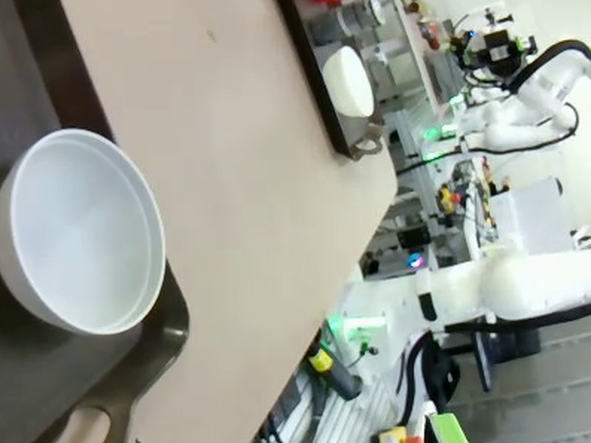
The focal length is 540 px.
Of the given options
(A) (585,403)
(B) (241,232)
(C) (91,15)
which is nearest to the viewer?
(C) (91,15)

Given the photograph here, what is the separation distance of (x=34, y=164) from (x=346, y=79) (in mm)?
592

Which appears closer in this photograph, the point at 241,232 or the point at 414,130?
the point at 241,232

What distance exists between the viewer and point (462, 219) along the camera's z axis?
2379mm

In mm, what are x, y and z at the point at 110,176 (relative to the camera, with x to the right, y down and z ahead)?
(-108, -27, 305)

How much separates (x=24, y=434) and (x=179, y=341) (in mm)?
130

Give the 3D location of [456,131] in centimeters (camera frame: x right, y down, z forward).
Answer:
(80.1, -44.8, 258.6)

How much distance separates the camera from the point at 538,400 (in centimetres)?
324.4

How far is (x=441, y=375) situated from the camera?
2498 millimetres

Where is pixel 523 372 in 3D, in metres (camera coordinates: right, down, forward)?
(1.601, 1.041, 3.449)

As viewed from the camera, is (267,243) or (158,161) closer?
(158,161)

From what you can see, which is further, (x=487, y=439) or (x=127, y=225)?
(x=487, y=439)

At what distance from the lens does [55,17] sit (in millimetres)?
316

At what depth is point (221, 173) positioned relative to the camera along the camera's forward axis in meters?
0.51

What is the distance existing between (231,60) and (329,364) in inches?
20.82

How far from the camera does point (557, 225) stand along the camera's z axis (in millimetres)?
2379

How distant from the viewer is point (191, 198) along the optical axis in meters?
0.46

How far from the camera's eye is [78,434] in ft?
0.93

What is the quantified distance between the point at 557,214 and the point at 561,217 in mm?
26

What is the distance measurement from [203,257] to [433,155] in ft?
6.72

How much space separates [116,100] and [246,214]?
18.9 centimetres

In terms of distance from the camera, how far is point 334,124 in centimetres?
80.1

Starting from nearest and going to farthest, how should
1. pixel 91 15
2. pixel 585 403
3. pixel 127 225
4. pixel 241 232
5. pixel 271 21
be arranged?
pixel 127 225, pixel 91 15, pixel 241 232, pixel 271 21, pixel 585 403
